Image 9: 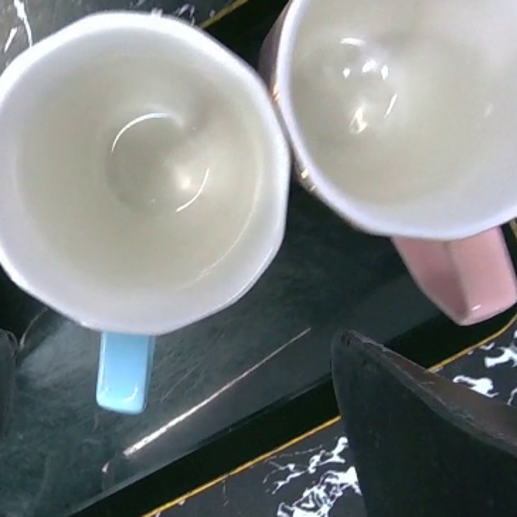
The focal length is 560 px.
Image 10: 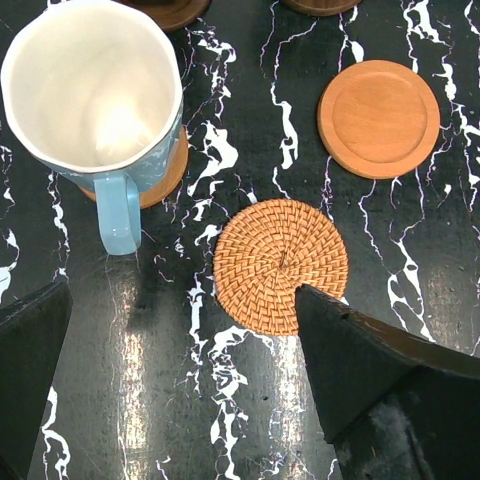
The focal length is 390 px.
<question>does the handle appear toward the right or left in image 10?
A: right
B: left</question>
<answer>B</answer>
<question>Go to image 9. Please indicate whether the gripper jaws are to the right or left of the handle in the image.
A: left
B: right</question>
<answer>B</answer>
